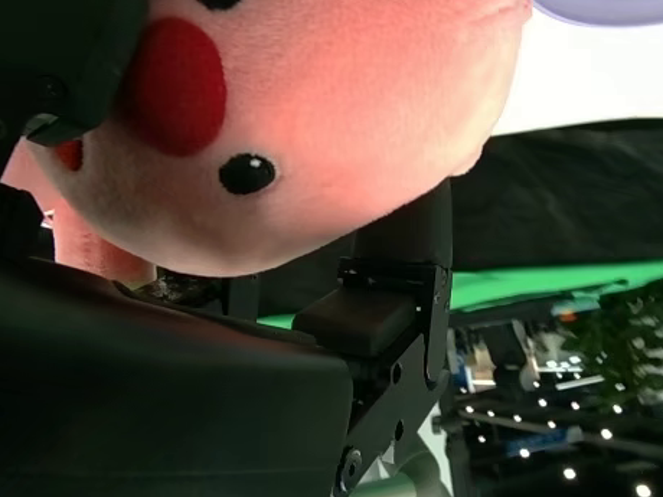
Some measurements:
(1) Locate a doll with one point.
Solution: (333, 81)
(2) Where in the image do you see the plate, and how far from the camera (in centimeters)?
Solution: Not found.
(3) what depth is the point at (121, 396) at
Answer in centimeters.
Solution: Around 6.0cm.
